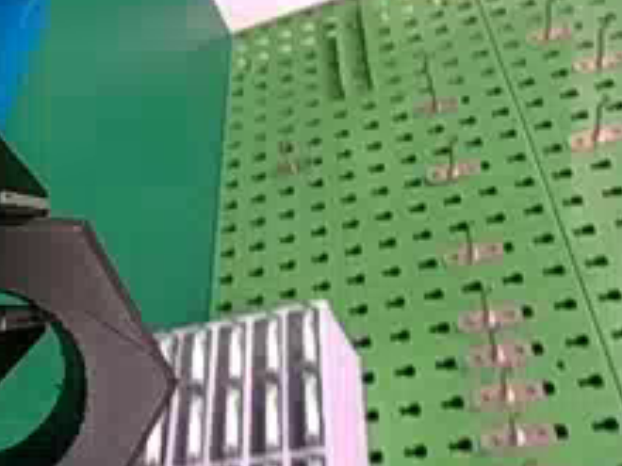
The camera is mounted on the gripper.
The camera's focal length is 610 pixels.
Input: Would the spot at pixel (425, 24) be more than 600 mm from the camera in this shot? Return JSON.
Output: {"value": true}
Input: depth from camera for the spot at pixel (156, 151)
Report lengths in millimetres. A rough figure will do. Return JSON.
Output: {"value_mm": 855}
Input: What's the range from the camera to the spot at pixel (414, 312) in millimetres? A rough figure will do. Return JSON.
Output: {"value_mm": 788}
Input: Tell me how far it is between the spot at pixel (414, 312) and the spot at pixel (425, 24). Report lengths in millimetres. A rough figure will do. Return JSON.
Output: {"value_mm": 613}
Input: Camera-to-spot at pixel (606, 396) range in millimetres? A rough figure will do. Return JSON.
Output: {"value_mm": 651}
Input: Could you check if the spot at pixel (207, 60) is closer to the camera than 860 mm? Return JSON.
Output: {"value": false}
Input: does the spot at pixel (176, 173) sit further than 2000 mm away from the lens
Return JSON.
Output: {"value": false}
Input: Camera distance of the spot at pixel (453, 441) in millimetres? A rough figure will do. Return JSON.
Output: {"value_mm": 672}
